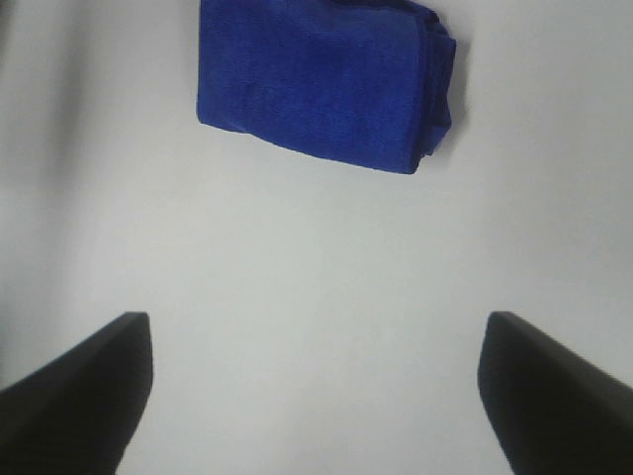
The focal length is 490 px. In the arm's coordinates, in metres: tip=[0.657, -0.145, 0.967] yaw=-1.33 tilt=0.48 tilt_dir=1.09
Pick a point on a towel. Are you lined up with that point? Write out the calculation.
Towel: at (332, 79)
Where the gripper would land: (430, 250)
Error right in the picture ≈ -0.047 m
Error up in the picture ≈ 0.101 m
Picture right, in the arm's axes = (cos(yaw), sin(yaw)) = (cos(-1.33), sin(-1.33)) = (0.238, -0.971)
Picture up, in the arm's axes = (-sin(yaw), cos(yaw)) = (0.971, 0.238)
Move = error right × picture right + error up × picture up = -0.047 × (0.238, -0.971) + 0.101 × (0.971, 0.238) = (0.087, 0.070) m
New position = tip + move = (0.657, -0.145) + (0.087, 0.070) = (0.744, -0.075) m
Distance to move = √(0.087² + 0.070²) = 0.112 m
Lined up (within 0.02 m)? 0.112 ≥ 0.02, so no
